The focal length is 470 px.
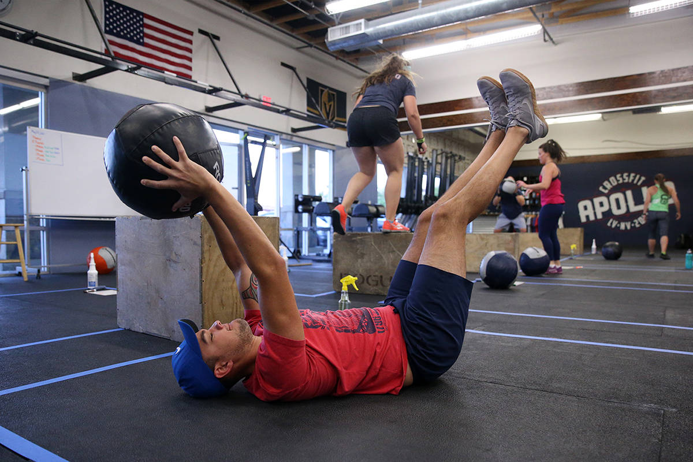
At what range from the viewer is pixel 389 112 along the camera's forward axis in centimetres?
355

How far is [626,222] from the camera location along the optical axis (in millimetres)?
13750

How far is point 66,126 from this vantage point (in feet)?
20.4

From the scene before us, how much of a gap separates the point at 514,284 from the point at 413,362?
358 centimetres

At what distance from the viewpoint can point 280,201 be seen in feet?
32.3

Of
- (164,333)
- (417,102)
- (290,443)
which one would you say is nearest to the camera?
(290,443)

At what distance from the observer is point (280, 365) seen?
1382mm

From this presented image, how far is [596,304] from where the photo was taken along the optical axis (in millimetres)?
3625

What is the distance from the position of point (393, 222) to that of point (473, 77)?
7615 millimetres

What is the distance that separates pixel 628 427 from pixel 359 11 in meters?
9.15

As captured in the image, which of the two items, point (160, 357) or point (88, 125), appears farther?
point (88, 125)

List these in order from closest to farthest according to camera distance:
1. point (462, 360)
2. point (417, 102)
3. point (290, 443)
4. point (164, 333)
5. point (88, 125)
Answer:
1. point (290, 443)
2. point (462, 360)
3. point (164, 333)
4. point (88, 125)
5. point (417, 102)

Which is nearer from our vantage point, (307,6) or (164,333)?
(164,333)

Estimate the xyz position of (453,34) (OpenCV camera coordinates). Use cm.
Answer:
(228, -418, 993)

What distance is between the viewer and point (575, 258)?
9.29m

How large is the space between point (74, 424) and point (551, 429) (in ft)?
4.52

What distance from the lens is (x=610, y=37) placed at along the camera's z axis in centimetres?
906

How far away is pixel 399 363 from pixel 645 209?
900cm

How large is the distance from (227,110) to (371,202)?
4.96m

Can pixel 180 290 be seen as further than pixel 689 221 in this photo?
No

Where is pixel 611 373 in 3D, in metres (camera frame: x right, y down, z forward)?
(1.04, 0.56, 1.84)

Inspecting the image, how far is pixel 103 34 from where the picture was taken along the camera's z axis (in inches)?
241

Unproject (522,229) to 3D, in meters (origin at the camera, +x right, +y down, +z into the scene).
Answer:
(2.67, -0.02, 7.10)
